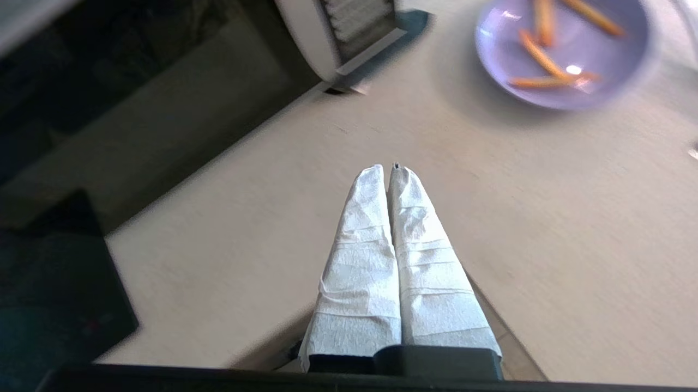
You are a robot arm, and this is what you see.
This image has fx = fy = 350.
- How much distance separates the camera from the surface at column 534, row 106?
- 0.424 meters.
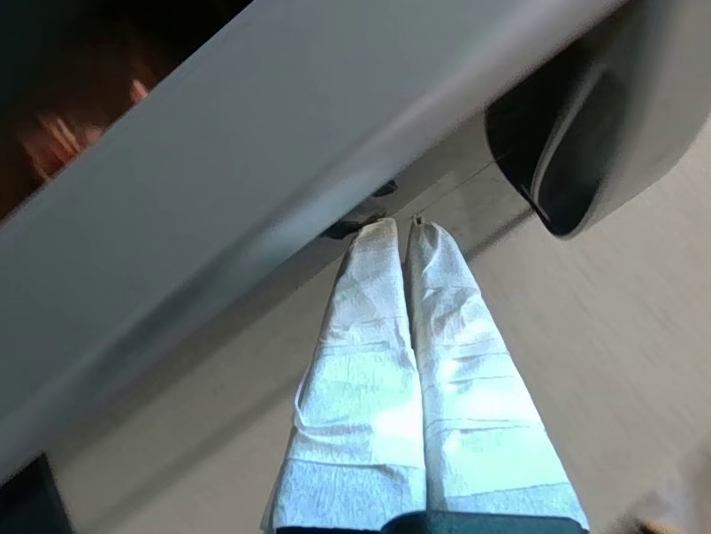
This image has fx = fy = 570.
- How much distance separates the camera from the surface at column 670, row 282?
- 0.320 meters.
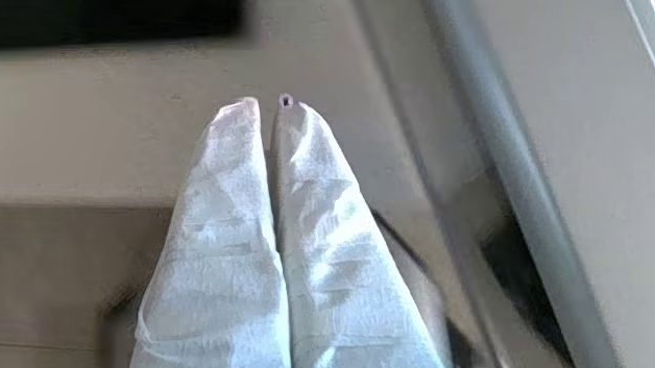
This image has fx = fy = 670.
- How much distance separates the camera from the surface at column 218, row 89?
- 0.405 meters.
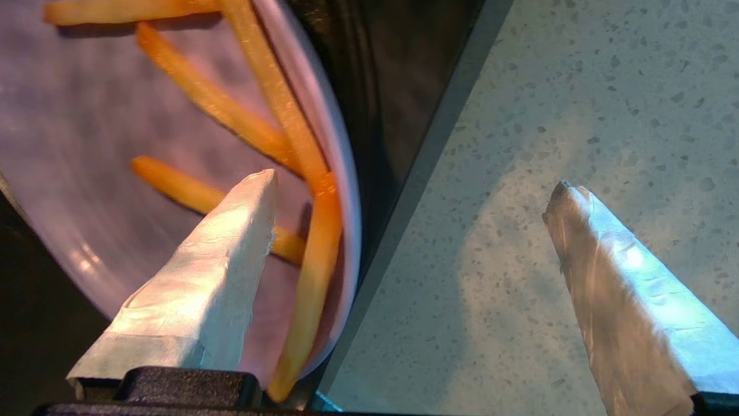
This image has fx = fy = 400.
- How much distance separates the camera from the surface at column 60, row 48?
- 0.169 meters.
